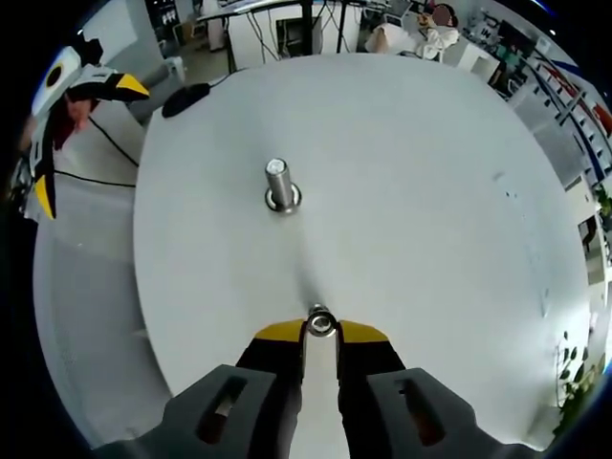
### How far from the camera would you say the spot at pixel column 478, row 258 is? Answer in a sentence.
The camera is 19.7 cm from the spot at pixel column 478, row 258.

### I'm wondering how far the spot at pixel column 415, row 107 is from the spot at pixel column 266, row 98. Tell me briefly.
approx 26.6 cm

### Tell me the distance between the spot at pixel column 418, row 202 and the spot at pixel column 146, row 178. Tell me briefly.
Just about 39.2 cm.

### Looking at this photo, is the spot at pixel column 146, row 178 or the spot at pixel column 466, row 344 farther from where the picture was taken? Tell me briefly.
the spot at pixel column 146, row 178

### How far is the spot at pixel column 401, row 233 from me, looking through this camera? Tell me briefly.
Approximately 20.6 cm.

